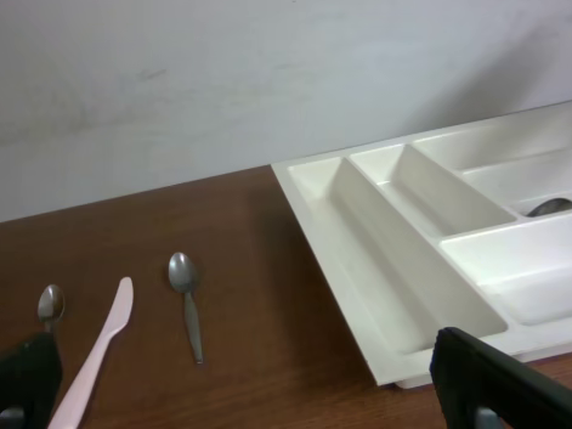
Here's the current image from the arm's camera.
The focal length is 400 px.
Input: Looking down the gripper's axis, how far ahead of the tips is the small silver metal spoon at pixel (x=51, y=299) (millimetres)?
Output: 248
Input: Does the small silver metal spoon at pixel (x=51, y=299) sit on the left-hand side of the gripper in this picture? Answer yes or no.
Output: yes
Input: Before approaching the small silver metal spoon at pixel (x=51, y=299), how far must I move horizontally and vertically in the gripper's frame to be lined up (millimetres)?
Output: 201 to the left, then 185 down
